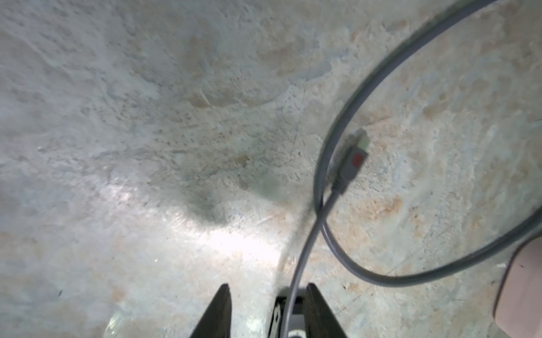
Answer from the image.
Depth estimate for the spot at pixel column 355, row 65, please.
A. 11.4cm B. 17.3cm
A.
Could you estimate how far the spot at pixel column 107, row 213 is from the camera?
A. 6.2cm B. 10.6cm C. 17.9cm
B.
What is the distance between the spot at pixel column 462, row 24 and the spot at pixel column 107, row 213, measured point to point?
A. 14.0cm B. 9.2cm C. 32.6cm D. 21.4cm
D.
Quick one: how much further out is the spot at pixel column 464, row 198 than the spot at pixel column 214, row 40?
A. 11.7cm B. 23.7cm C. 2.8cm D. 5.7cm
D.
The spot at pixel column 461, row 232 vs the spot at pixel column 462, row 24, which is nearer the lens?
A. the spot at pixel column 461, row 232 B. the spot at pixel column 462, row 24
B.
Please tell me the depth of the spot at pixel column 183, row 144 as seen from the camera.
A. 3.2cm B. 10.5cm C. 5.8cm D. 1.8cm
B.
